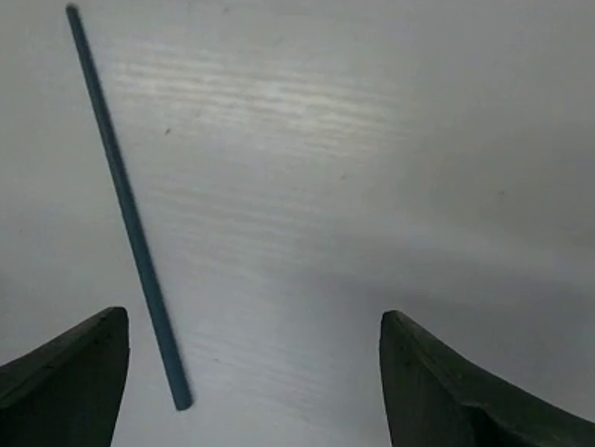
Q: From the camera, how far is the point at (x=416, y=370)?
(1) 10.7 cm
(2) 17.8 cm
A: (1) 10.7 cm
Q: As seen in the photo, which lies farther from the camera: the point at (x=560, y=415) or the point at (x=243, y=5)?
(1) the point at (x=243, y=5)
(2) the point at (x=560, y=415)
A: (1) the point at (x=243, y=5)
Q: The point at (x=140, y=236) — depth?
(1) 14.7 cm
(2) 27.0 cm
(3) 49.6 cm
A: (2) 27.0 cm
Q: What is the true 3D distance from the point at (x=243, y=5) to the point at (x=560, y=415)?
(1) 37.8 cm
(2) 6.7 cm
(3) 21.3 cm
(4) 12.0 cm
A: (3) 21.3 cm
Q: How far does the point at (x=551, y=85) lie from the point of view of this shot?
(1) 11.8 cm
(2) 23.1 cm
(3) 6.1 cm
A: (2) 23.1 cm
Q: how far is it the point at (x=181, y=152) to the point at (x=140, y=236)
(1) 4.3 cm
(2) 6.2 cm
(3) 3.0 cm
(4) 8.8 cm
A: (1) 4.3 cm
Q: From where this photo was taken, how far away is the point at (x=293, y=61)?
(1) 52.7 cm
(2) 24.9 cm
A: (2) 24.9 cm
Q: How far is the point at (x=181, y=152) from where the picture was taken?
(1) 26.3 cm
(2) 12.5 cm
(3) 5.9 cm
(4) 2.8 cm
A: (1) 26.3 cm
